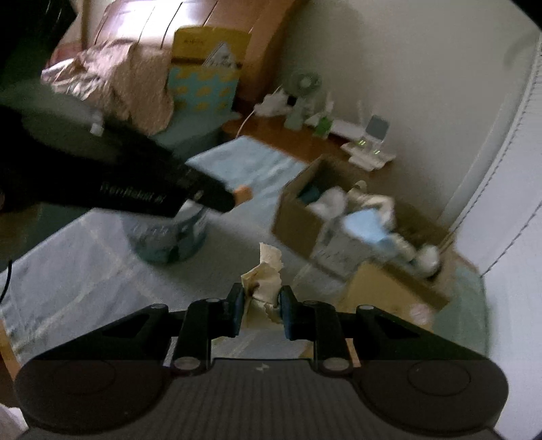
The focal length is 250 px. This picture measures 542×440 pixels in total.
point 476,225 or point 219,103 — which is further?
point 219,103

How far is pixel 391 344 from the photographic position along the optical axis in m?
0.061

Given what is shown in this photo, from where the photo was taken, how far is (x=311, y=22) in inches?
27.36

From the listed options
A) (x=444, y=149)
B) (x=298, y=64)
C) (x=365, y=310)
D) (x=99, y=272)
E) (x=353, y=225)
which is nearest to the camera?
(x=365, y=310)

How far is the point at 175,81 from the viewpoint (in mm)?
667

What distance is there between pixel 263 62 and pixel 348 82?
31.9 centimetres

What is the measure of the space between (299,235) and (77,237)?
0.269 metres

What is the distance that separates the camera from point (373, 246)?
0.235 metres

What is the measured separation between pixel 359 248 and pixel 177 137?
1.917 ft

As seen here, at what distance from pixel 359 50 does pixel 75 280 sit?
39.49 inches

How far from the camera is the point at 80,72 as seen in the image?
0.606 m

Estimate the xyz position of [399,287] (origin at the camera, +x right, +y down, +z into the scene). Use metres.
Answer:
(0.128, 0.052, 0.209)

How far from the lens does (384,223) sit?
0.952 ft

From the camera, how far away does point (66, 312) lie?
18.2 centimetres

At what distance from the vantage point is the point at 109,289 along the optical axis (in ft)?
0.702

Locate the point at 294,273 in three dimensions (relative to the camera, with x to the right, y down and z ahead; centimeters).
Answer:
(3.5, 4.5, 27.7)

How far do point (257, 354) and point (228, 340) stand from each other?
0.029 meters

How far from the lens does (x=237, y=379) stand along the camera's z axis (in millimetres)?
50

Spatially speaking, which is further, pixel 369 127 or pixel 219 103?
pixel 219 103

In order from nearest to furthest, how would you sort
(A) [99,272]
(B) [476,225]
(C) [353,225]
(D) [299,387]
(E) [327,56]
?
1. (D) [299,387]
2. (A) [99,272]
3. (C) [353,225]
4. (B) [476,225]
5. (E) [327,56]

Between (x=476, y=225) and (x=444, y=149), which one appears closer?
(x=476, y=225)

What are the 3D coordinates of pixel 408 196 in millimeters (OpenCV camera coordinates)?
(563, -142, 858)

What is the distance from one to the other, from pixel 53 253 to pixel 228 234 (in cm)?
22.2
